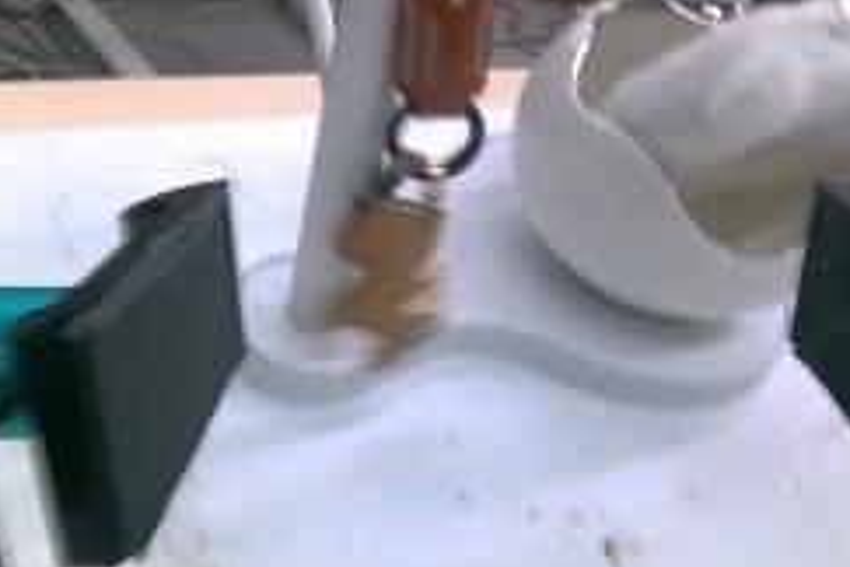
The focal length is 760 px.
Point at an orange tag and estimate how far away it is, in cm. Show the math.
Location: (449, 1)
Edge pixels: (401, 39), (488, 46)
Apparent size = sqrt((488 - 401)^2 + (46 - 39)^2) = 87 px
Actual size ≈ 2.1 cm
Distance from the camera = focal length * actual size / apparent size = 760 * 2.1 / 87 = 18.3 cm
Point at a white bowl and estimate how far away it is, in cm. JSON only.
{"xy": [690, 264], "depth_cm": 25.2}
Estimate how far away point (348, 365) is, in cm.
24.0
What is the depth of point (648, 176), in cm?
24.2
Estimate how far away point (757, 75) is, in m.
0.219
